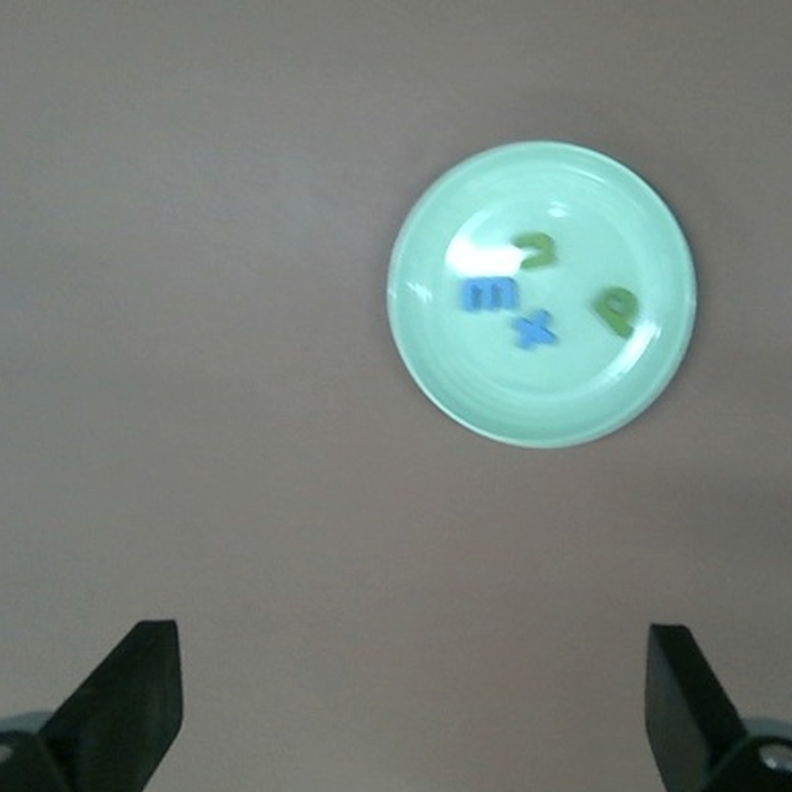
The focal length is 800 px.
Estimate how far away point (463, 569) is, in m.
0.577
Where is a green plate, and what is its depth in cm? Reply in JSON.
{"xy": [541, 273], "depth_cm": 54.3}
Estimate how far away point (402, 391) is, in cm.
57.2
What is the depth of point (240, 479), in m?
0.599
